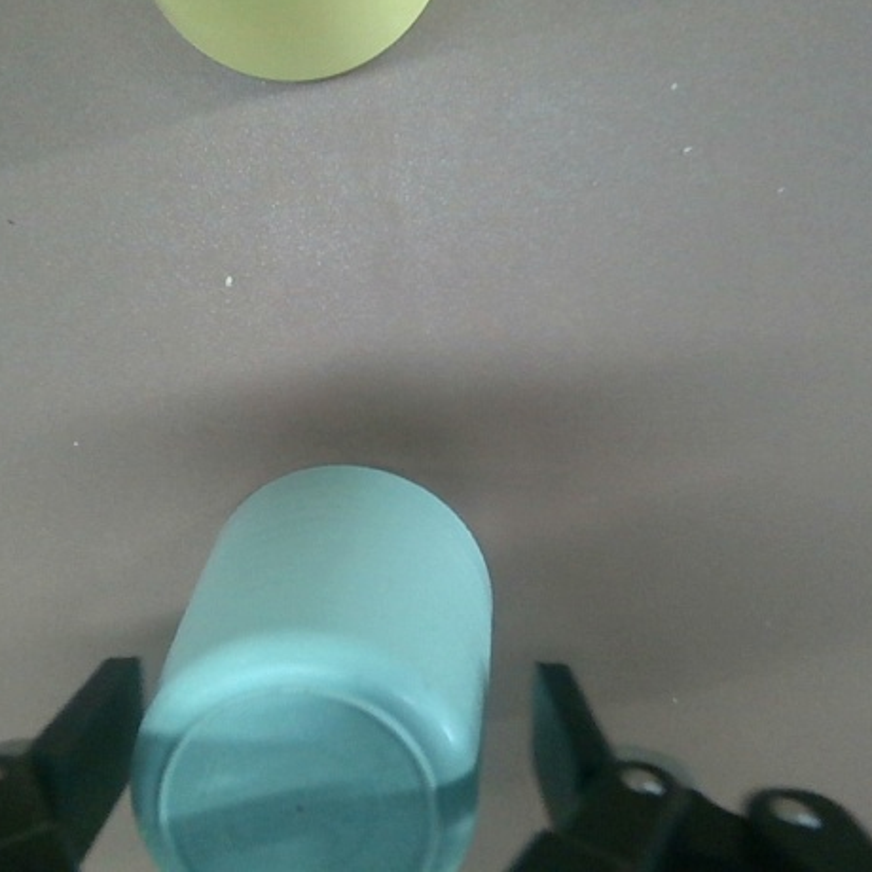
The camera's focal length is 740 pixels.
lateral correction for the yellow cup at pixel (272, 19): left
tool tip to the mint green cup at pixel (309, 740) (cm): 5.5
